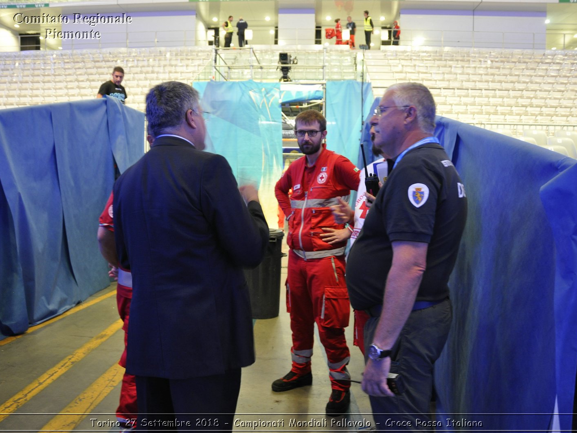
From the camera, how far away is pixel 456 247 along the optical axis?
1969 mm

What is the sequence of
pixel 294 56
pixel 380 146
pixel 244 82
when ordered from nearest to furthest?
1. pixel 380 146
2. pixel 244 82
3. pixel 294 56

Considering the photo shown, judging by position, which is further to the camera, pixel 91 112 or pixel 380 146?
pixel 91 112

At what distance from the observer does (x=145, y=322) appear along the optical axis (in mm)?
1827

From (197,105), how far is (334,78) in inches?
607

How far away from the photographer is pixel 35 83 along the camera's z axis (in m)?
19.8

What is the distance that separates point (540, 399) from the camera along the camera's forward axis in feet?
5.33

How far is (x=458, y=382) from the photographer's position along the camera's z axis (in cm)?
265

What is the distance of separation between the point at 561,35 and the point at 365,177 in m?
31.9

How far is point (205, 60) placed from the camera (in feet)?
65.5

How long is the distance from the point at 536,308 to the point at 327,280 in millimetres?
1887

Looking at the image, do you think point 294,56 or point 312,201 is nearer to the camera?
point 312,201

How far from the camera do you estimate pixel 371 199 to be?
10.1 feet

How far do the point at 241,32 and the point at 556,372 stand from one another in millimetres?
24620

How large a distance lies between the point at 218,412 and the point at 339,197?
195cm

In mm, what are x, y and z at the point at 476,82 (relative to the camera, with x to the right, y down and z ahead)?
(7302, -5184, 18647)

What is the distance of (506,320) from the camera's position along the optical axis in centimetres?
201

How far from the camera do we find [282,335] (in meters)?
5.11

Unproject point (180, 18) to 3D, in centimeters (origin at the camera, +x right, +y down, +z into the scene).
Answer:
(-591, -1077, 2614)

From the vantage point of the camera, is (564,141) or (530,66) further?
(530,66)

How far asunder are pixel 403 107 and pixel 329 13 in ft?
92.3

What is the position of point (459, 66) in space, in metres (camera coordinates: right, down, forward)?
(7.03, -6.16, 19.69)

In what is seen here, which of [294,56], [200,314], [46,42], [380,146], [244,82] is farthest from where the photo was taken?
[46,42]
